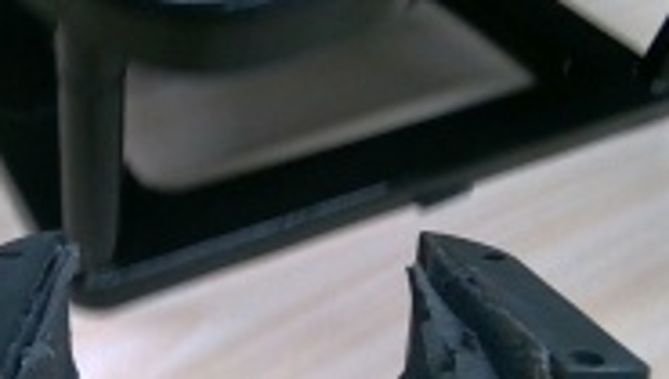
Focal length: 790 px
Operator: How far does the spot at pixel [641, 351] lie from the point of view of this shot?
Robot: 26.0 cm
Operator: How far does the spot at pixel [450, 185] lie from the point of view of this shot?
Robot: 29.3 cm
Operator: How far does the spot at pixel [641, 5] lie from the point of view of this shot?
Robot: 43.7 cm
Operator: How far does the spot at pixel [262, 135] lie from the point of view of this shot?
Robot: 30.0 cm
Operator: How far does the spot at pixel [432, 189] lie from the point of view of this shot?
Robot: 28.8 cm
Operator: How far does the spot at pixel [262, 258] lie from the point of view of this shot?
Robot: 25.3 cm
